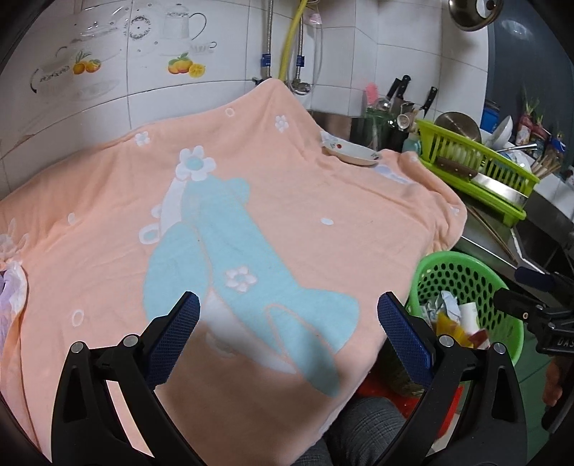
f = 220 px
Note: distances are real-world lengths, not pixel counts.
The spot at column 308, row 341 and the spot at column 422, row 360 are 14 cm apart.
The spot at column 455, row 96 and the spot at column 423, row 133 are 36 cm apart.
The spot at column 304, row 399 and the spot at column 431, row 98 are 97 cm apart.
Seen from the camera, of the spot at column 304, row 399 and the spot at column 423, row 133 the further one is the spot at column 423, row 133.
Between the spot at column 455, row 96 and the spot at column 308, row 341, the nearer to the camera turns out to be the spot at column 308, row 341.
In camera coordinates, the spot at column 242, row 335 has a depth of 19 cm.
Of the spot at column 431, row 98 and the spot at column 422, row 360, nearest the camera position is the spot at column 422, row 360.
